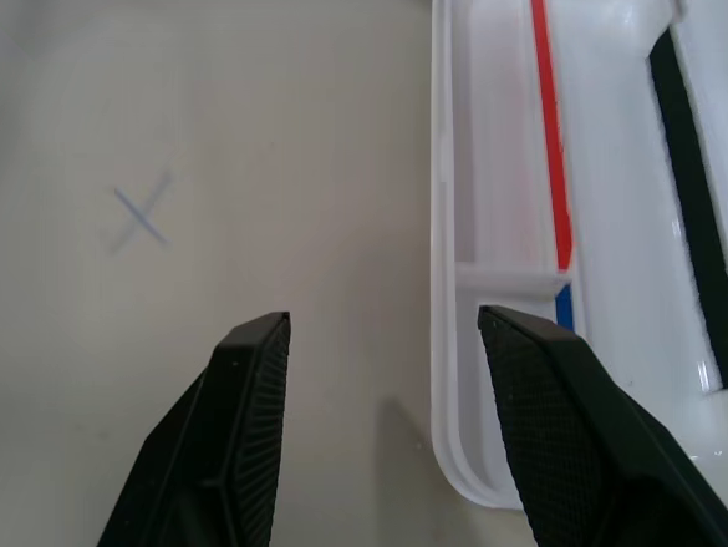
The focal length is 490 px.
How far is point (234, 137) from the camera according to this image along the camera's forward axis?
173 mm

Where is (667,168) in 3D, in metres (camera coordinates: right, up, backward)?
(0.104, 0.036, -0.170)

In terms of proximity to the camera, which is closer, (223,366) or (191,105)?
(223,366)

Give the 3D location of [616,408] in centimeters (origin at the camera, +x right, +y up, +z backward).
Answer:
(3.3, -1.7, -6.4)

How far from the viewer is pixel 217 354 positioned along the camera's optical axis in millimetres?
75

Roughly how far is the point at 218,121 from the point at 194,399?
13.3 cm

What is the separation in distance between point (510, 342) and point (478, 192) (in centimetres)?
9.2

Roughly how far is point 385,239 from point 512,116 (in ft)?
0.232

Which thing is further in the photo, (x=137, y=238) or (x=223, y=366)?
(x=137, y=238)

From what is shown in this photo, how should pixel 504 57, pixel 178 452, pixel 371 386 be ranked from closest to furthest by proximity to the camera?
pixel 178 452
pixel 371 386
pixel 504 57

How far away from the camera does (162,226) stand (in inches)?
6.32

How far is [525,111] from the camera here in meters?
0.183

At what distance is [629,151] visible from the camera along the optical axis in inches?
6.87

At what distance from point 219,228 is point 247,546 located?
0.115 metres

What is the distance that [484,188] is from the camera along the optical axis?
0.168 meters

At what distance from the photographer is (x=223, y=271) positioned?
15.5cm

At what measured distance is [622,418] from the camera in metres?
0.063

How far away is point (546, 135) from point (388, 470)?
127 millimetres

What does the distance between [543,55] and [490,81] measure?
0.026 meters

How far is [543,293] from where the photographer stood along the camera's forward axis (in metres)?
0.153

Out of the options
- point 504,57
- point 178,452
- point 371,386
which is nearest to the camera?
point 178,452

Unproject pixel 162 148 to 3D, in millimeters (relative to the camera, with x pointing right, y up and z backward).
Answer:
(-71, 44, -171)
